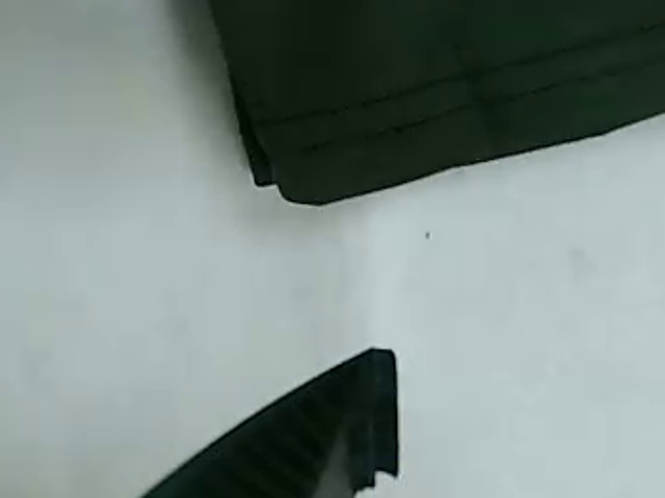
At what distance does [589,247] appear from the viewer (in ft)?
0.664

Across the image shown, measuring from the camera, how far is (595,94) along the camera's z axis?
16.8cm

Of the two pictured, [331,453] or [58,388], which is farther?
[58,388]

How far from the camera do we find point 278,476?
0.343 feet

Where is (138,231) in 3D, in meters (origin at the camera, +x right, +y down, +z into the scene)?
(-0.044, -0.004, 0.208)

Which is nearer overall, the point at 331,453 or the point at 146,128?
the point at 331,453

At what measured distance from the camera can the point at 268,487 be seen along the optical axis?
10.2 cm

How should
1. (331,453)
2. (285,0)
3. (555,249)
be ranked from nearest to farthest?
(331,453)
(285,0)
(555,249)

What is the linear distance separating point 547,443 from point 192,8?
13.6cm

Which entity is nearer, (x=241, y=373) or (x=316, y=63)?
(x=316, y=63)

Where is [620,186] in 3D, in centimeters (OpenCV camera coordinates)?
(6.8, -1.5, 19.8)

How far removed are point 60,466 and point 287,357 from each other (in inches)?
2.52

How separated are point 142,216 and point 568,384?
111mm

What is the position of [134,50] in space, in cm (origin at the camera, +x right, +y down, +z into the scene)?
(-4.3, -4.3, 19.6)

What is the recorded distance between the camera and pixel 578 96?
0.169 m

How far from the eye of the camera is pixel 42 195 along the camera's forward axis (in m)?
0.207

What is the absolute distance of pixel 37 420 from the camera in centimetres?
22.3

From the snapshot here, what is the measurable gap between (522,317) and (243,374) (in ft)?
0.230

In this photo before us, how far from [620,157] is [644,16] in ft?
0.135

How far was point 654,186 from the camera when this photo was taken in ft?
0.647

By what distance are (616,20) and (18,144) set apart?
13.3 centimetres

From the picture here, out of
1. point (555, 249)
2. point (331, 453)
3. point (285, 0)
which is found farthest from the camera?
point (555, 249)

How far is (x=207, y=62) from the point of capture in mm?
196
